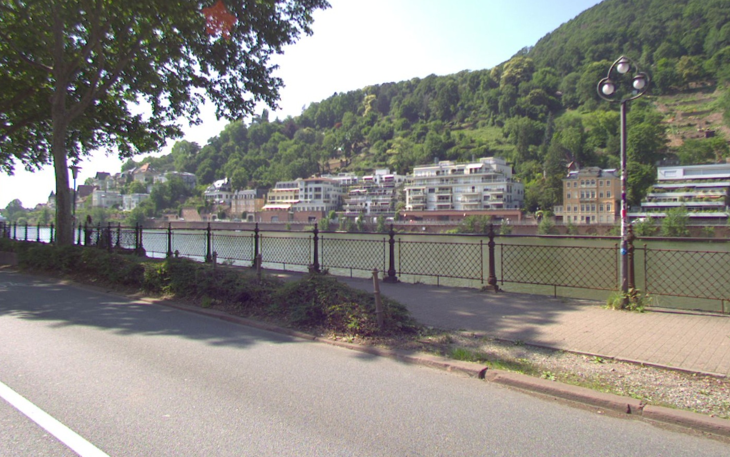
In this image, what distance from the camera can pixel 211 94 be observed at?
73.8 ft

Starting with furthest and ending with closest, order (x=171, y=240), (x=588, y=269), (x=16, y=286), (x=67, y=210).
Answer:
(x=67, y=210), (x=171, y=240), (x=16, y=286), (x=588, y=269)

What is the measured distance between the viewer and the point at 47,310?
28.6 ft

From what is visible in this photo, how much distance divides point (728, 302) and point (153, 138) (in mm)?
28449

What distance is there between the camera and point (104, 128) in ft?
104

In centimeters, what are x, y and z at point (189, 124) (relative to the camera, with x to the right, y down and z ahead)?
(-846, -489, 2466)

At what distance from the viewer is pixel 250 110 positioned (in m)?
22.3

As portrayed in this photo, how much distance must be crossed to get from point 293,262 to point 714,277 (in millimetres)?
9406

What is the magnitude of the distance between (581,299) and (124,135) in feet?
89.5

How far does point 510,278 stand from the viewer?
10.1 meters

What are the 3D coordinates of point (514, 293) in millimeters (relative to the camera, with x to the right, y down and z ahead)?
(2840, 1201, 10010)

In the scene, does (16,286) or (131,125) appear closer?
(16,286)

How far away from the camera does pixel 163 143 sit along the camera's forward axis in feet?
94.3

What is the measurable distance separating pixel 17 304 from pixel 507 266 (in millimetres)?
9137

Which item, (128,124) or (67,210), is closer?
(67,210)

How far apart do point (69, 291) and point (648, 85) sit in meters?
12.0

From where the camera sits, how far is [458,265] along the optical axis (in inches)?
424

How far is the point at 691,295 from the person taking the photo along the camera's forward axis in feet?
26.6

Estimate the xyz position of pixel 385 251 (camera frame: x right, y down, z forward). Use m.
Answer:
(0.47, 0.51, 12.08)

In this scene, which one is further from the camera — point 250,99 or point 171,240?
point 250,99

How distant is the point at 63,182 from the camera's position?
19.5 m

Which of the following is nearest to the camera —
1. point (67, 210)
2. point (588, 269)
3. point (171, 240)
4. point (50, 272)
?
point (588, 269)

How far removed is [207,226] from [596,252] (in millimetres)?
11880
